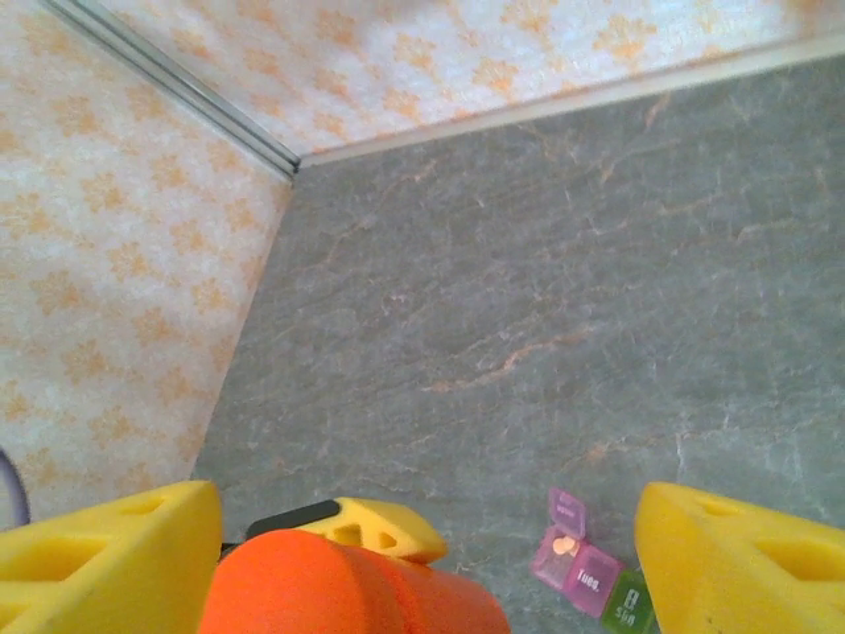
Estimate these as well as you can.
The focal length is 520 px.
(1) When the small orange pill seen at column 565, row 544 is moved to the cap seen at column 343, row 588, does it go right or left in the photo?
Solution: Left.
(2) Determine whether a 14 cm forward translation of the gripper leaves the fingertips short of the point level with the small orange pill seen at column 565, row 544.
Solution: Yes.
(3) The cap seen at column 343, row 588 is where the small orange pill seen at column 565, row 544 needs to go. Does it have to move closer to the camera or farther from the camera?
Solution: Closer.
